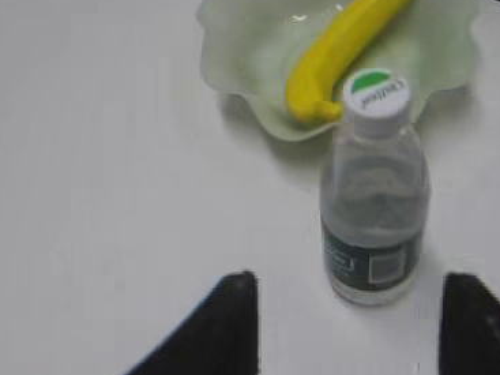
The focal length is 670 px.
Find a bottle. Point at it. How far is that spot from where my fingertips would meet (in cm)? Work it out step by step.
Where the fingertips would meet: pixel (347, 340), depth ≈ 12.0 cm
Bottle: pixel (372, 199), depth ≈ 32.6 cm
Forward = object depth − fingertip depth = 32.6 − 12.0 = 20.6 cm
Right of the fingertips ≈ 1.7 cm
Down from the fingertips ≈ -0.7 cm
Straight-line distance = √(forward² + right² + down²) = √(20.6² + 1.7² + (-0.7)²) = 20.7 cm
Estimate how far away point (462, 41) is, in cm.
48.4
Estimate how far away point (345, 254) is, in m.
0.361
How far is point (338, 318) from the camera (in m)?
0.406
